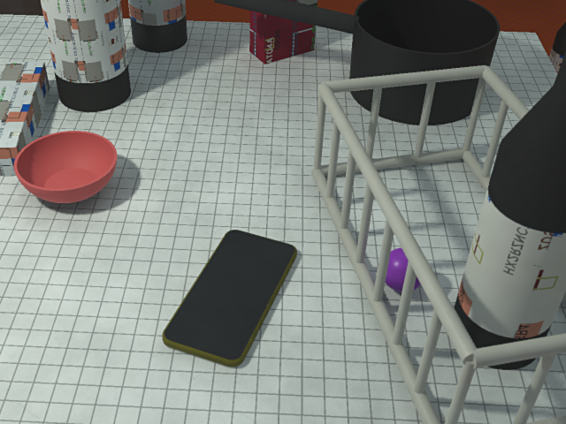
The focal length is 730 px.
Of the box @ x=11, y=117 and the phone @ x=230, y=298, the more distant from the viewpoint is the box.
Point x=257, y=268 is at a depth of 66.2 cm.
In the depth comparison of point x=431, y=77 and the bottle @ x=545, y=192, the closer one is the bottle @ x=545, y=192.
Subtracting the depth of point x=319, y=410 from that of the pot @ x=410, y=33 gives 40.5 cm.
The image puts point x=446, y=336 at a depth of 62.0 cm.
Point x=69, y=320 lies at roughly 61.7 cm from the camera.
